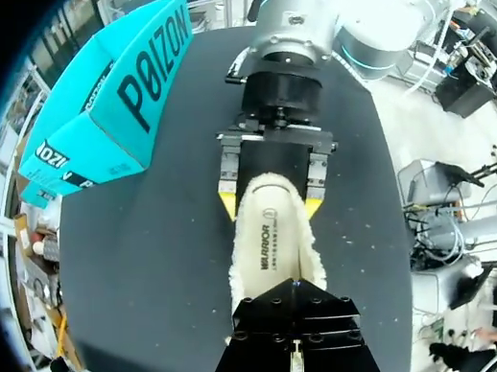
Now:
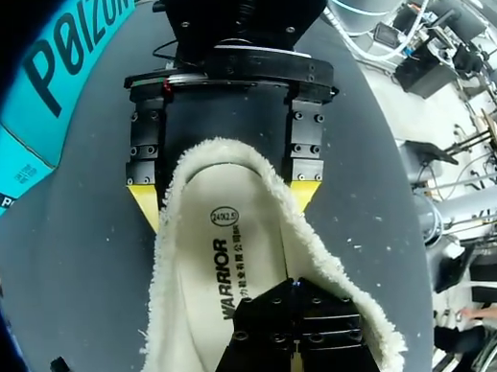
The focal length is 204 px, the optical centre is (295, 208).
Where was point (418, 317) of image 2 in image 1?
[395, 306]
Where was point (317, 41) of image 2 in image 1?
[343, 85]
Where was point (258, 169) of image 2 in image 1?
[289, 190]
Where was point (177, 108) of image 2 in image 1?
[243, 145]
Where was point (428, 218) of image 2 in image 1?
[450, 237]
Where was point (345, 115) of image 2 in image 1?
[354, 153]
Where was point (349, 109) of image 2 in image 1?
[358, 148]
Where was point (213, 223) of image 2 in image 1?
[263, 217]
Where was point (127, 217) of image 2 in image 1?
[211, 207]
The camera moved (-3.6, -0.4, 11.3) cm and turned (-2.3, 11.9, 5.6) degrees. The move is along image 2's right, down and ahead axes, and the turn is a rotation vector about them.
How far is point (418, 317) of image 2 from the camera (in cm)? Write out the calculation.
Same point in image 1: (395, 306)
Lens distortion: too large to triangulate
Depth ~ 18.7 cm
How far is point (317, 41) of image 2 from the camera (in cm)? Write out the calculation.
Same point in image 1: (343, 85)
Lens distortion: too large to triangulate
Depth ~ 23.3 cm
